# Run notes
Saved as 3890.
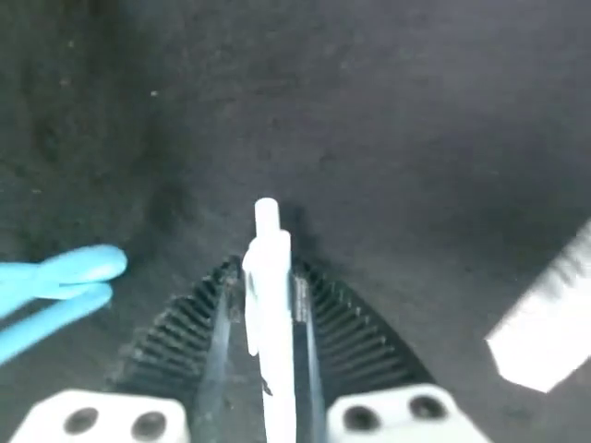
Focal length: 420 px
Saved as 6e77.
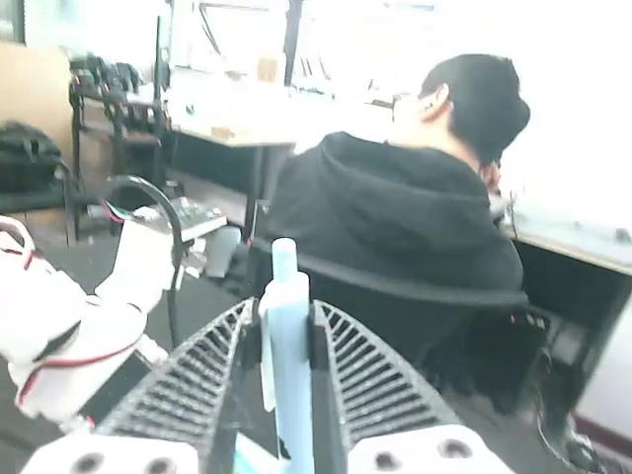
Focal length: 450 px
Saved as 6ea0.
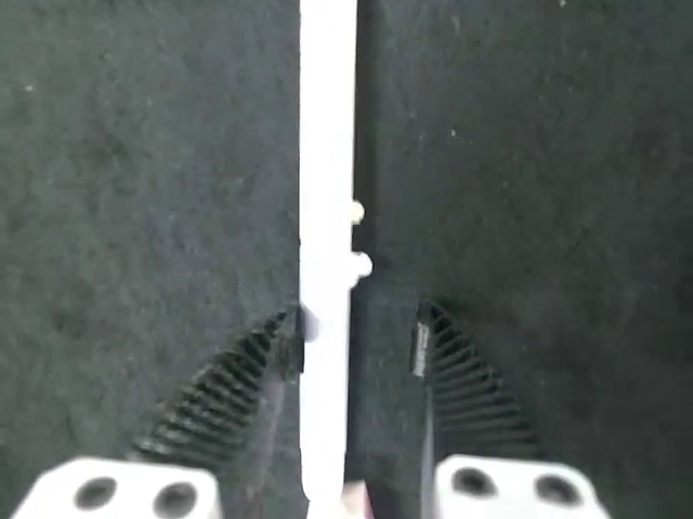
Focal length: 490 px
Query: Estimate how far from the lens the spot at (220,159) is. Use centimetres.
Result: Roughly 12.3 centimetres from the viewpoint.
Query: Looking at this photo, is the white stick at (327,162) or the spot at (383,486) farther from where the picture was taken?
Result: The spot at (383,486) is the more distant one.
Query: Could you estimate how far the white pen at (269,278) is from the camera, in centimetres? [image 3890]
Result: 11.9 centimetres or so.
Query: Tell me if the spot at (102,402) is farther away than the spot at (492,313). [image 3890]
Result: No
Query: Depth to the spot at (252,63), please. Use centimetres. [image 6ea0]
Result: Around 11.6 centimetres.
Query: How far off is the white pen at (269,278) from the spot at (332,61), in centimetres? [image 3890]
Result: About 6.0 centimetres.
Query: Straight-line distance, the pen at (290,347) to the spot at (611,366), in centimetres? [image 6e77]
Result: Close to 168.1 centimetres.
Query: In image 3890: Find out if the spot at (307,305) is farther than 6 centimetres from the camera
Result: Yes
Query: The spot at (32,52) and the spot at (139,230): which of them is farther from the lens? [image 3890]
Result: The spot at (139,230) is the more distant one.
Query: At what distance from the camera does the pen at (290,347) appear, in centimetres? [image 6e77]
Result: Depth: 12.2 centimetres.
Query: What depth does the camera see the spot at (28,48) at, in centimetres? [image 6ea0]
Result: Close to 11.8 centimetres.
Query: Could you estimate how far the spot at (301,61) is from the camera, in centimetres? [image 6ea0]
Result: It's about 11.2 centimetres away.
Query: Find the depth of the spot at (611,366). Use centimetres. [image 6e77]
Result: Estimated at 143.4 centimetres.
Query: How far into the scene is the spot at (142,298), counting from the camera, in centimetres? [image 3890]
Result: Around 14.7 centimetres.
